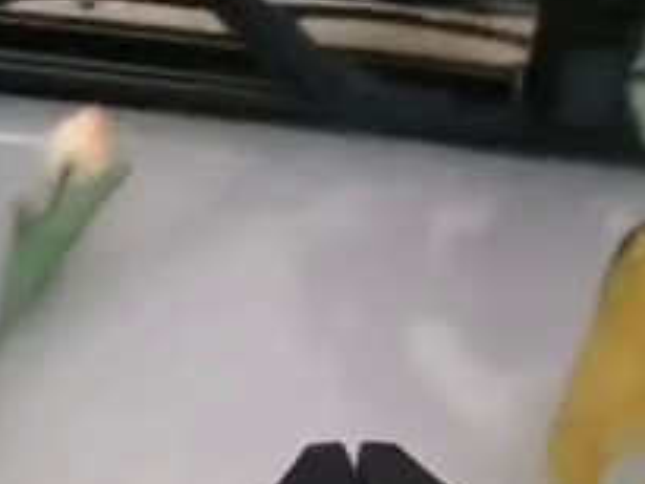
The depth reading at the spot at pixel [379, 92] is 55.1 cm.
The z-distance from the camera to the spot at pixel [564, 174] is 54.2 cm.
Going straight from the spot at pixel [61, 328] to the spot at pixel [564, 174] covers 27.6 cm.
